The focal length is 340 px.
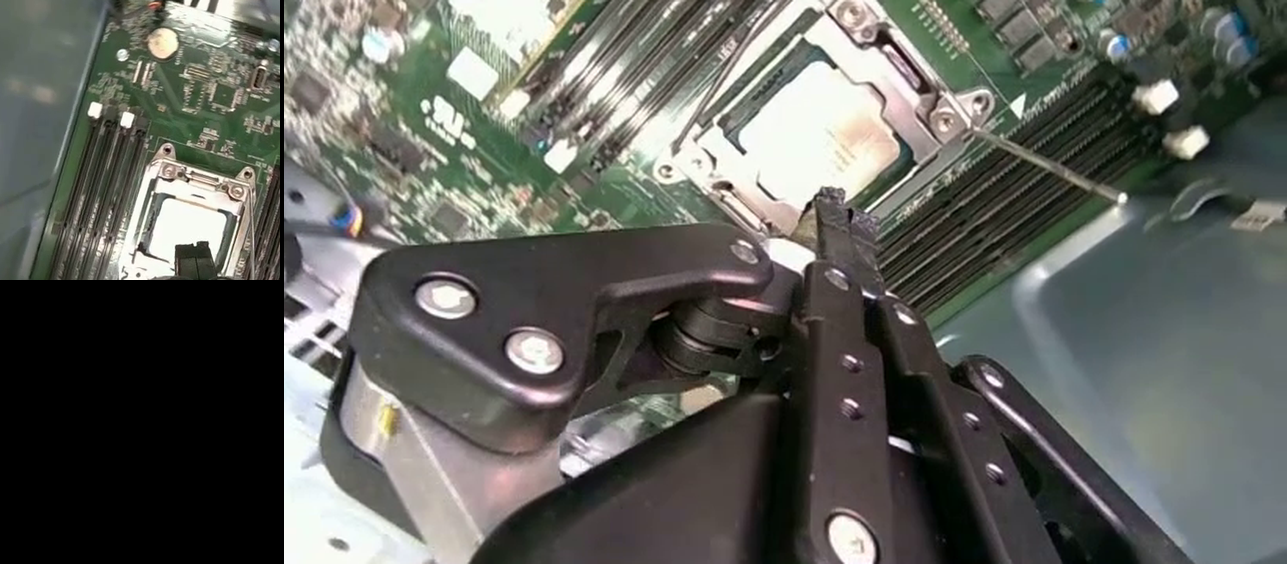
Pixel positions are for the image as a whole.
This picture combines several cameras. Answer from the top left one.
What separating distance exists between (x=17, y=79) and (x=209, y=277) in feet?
0.34

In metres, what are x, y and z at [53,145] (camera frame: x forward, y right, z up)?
(0.207, -0.050, -0.003)

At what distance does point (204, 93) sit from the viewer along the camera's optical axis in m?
0.22

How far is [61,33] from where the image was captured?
6.60 inches

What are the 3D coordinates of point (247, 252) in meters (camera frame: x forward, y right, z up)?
(0.223, 0.071, -0.075)

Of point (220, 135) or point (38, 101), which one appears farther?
point (220, 135)

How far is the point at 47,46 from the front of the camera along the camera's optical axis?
156 millimetres

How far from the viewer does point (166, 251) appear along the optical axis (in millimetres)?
221

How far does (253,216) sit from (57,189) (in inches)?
5.14

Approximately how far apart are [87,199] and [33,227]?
0.121 feet

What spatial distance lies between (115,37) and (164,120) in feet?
0.21

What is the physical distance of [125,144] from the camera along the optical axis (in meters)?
0.23

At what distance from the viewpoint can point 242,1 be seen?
0.23 metres

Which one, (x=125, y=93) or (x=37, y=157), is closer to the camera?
(x=37, y=157)

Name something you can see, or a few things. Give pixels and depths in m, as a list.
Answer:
- cpu cover (198, 177): 0.220 m

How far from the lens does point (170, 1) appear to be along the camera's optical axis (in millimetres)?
223

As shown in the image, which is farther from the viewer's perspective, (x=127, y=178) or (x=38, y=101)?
(x=127, y=178)

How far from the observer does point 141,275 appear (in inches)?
8.88
